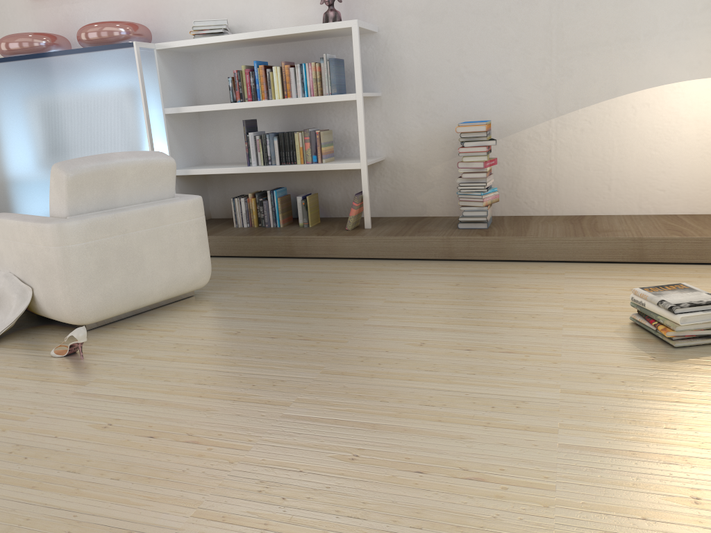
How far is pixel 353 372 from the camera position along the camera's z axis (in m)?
2.41

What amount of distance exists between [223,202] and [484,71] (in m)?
2.37

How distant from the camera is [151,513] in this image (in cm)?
163

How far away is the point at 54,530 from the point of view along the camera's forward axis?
62.4 inches

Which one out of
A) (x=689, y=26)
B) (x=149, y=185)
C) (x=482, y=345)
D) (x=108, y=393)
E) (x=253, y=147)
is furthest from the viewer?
(x=253, y=147)

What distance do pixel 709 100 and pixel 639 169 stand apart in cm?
57

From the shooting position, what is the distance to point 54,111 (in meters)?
4.72

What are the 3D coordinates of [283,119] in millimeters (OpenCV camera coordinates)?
(-566, -1163, 4854)

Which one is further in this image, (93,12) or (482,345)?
(93,12)

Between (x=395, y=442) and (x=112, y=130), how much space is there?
367 centimetres

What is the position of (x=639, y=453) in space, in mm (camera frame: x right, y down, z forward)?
(803, 529, 1742)

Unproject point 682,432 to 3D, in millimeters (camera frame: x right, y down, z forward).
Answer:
(974, 495, 1832)

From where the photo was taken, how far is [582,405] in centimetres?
203

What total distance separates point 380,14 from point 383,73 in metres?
0.41

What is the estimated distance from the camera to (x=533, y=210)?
14.5 ft

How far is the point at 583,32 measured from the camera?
13.2ft

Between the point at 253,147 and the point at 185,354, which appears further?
the point at 253,147

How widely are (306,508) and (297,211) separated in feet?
11.8

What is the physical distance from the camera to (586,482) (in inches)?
64.1

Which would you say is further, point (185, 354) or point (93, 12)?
point (93, 12)

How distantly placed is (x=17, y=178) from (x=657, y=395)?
4.91 m

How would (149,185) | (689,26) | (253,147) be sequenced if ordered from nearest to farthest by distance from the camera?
(149,185) → (689,26) → (253,147)

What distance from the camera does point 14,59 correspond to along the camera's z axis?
15.5ft
